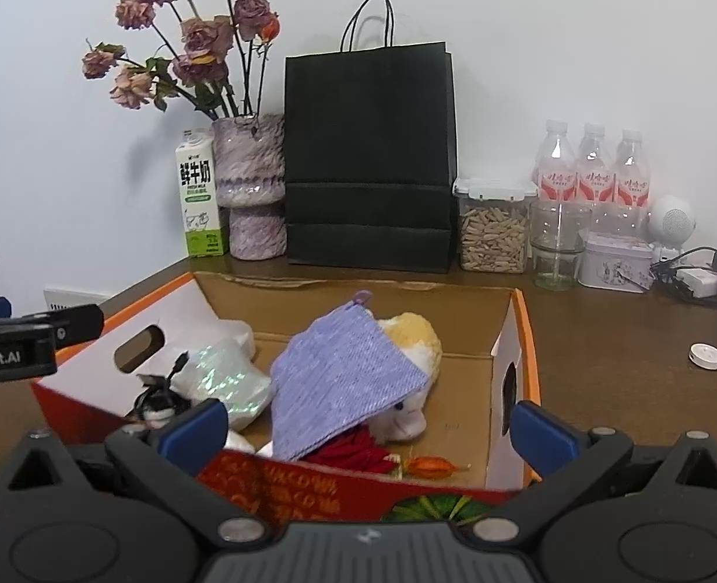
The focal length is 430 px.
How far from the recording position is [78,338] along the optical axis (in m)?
0.183

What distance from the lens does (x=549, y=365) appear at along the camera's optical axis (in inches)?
14.67

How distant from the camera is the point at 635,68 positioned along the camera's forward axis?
1.696ft

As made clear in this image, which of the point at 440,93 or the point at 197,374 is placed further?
the point at 440,93

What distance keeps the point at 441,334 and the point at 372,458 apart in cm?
18.8

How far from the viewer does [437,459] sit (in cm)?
25.3

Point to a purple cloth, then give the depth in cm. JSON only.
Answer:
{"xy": [347, 375], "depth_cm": 25.6}

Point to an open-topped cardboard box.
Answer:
(519,340)

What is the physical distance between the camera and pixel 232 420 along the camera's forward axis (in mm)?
269

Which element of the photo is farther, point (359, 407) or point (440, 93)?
point (440, 93)

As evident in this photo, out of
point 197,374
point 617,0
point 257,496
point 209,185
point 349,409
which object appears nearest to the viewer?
point 257,496

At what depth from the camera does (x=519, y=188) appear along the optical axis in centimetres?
56.1

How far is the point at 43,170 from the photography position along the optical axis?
0.983 m

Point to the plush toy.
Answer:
(417, 346)

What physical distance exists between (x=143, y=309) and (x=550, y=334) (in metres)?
0.409

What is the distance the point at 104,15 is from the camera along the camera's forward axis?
2.477ft

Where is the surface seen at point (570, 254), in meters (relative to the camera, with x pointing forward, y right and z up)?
(0.543, 0.290, 0.051)

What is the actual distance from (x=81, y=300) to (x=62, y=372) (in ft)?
3.282

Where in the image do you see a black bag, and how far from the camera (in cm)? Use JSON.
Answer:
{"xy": [370, 159], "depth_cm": 60.3}

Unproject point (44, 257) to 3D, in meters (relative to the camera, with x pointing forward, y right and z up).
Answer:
(1.102, -0.988, 0.111)

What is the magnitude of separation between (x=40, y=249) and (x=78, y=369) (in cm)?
114.8
